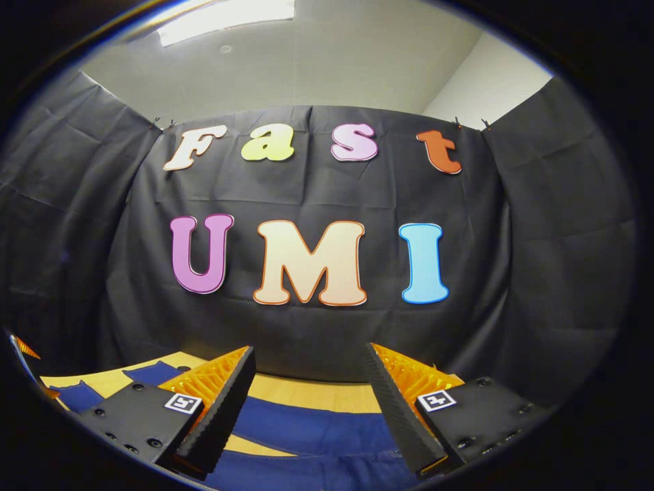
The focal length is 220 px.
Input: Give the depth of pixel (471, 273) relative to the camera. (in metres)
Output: 0.699 metres
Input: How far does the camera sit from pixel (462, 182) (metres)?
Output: 0.784 metres
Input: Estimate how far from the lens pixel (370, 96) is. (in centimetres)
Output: 162.1 centimetres
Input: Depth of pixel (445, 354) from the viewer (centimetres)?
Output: 65.3 centimetres
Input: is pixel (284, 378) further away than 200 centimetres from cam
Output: no
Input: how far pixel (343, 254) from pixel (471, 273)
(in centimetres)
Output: 51.4 centimetres
